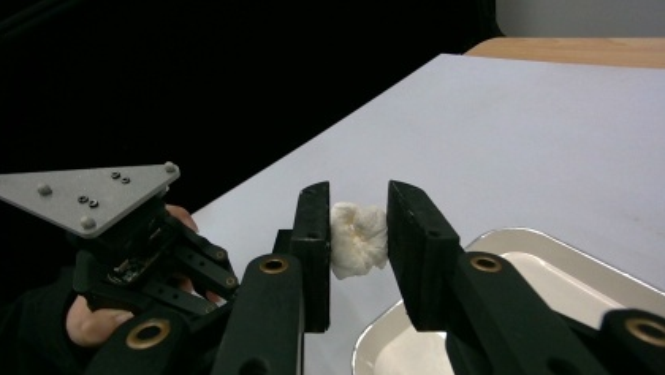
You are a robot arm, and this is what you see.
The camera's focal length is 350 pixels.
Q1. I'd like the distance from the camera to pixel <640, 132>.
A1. 270 millimetres.

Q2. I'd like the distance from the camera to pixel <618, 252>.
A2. 208 millimetres.

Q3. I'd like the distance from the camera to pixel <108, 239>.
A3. 179 millimetres.

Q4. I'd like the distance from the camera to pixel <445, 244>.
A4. 72 millimetres.

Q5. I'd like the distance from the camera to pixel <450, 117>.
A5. 405 millimetres.

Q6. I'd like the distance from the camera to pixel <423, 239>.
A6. 73 millimetres.

